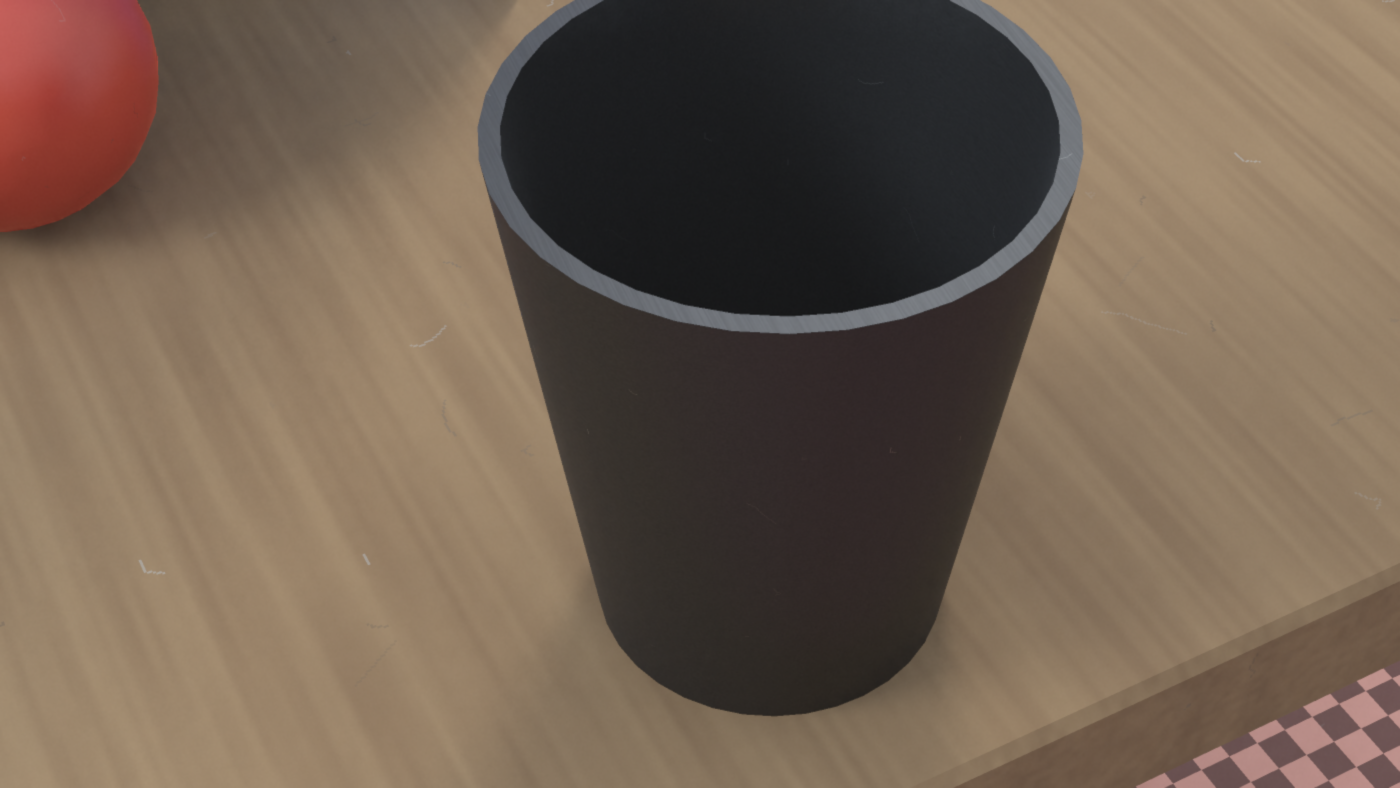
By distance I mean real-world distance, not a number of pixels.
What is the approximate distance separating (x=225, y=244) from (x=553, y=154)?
0.13 meters

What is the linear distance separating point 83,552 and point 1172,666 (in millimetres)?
180

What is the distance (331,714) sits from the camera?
0.34 meters

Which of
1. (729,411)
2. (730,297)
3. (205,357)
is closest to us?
(729,411)

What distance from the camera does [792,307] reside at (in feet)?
1.18

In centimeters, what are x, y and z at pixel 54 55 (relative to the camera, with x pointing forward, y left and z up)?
(39.0, 11.5, 6.0)

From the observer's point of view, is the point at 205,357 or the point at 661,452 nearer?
the point at 661,452

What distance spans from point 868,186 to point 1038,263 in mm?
62

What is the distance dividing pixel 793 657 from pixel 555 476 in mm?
68

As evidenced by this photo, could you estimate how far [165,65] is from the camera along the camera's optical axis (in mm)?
461

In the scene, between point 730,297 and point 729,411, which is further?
point 730,297

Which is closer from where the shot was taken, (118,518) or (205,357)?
(118,518)

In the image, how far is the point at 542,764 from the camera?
1.105ft

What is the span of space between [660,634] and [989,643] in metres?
0.06

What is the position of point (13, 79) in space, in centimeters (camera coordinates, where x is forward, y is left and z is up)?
(38.7, 12.1, 5.6)

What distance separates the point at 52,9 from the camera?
391mm

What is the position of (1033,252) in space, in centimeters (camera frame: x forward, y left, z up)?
(27.7, -4.2, 1.8)

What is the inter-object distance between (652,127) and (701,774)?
0.325ft

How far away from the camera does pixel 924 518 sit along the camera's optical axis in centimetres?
31.1

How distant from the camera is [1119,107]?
1.472 ft

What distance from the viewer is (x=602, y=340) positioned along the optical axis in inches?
11.00

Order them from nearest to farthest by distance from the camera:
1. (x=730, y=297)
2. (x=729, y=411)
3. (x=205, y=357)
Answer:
(x=729, y=411)
(x=730, y=297)
(x=205, y=357)

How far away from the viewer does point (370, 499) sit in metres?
0.38
